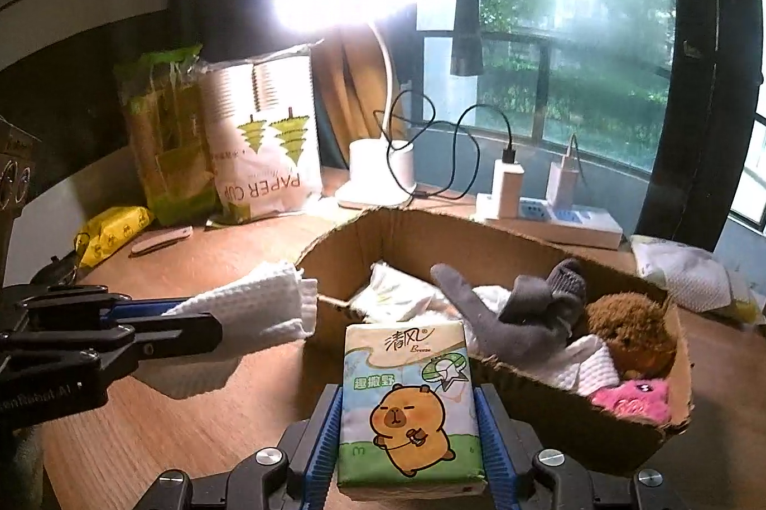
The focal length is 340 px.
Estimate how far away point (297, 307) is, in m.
0.155
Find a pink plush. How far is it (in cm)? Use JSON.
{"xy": [644, 398], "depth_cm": 15.3}
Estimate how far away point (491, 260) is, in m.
0.273
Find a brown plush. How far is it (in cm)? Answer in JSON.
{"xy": [626, 320], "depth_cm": 18.5}
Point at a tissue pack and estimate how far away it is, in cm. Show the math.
Location: (409, 431)
Endpoints: (342, 412), (474, 408)
Apparent size = sqrt((474 - 342)**2 + (412 - 408)**2) = 132 px
Real size ~ 4.3 cm
Distance = focal length * real size / apparent size = 340 * 4.3 / 132 = 11.1 cm
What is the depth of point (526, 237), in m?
0.250
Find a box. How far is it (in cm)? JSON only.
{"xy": [412, 239], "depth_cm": 30.1}
